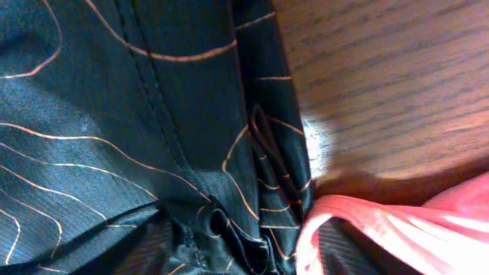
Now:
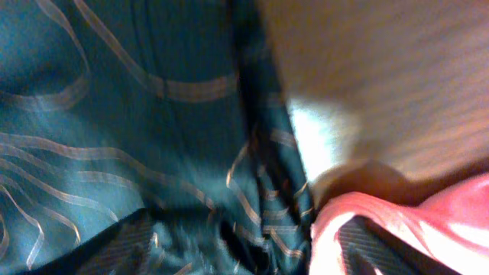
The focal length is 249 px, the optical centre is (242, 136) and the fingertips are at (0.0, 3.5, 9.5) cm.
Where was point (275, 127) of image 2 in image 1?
[280, 113]
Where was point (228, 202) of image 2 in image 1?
[223, 196]
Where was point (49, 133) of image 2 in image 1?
[21, 116]
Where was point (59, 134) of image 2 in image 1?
[32, 118]
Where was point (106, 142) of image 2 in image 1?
[87, 128]
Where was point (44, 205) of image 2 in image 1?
[21, 200]
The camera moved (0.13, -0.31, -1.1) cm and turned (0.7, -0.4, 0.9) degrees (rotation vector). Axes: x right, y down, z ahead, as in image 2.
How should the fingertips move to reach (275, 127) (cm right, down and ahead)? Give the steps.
Same point in image 1: (280, 113)
Lens distortion: small
With the camera's turn undone = (280, 113) rotated by (-0.7, 0.4, -0.9) degrees = (281, 115)
Parallax in y = 115 − 127 = -12 px
Pixels from centre = 115 − 136 = -21 px
Depth = (focal length × move down − pixels from centre × move ahead) / parallax = (249 × (-0.31) − (-21) × (-1.1)) / (-12) = (-77.19 − 23.1) / (-12) = -100.29 / (-12) = 8.4 cm
Right of the camera = (x − centre x) × depth / focal length = (275 − 242) × 8.4 / 249 = 1.1 cm
Down from the camera = (y − centre y) × depth / focal length = (127 − 136) × 8.4 / 249 = -0.3 cm
Offset = (right, down, depth) − fingertips = (1.1, -0.3, 8.4) − (0.0, 3.5, 9.5) = (1.1, -3.8, -1.1) cm
Is that point where the fingertips would close? no
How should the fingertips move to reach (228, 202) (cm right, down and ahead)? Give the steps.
Same point in image 1: (223, 196)
Lens distortion: small
With the camera's turn undone = (223, 196) rotated by (-0.7, 0.4, -0.9) degrees = (226, 199)
Parallax in y = 199 − 202 = -3 px, too small to triangulate
Depth ≈ 8.8 cm
Right of the camera = (x − centre x) × depth / focal length = (228 − 242) × 8.8 / 249 = -0.5 cm
Down from the camera = (y − centre y) × depth / focal length = (202 − 136) × 8.8 / 249 = 2.3 cm
Offset = (right, down, depth) − fingertips = (-0.5, 2.3, 8.8) − (0.0, 3.5, 9.5) = (-0.5, -1.2, -0.7) cm
Is that point where the fingertips would close? maybe
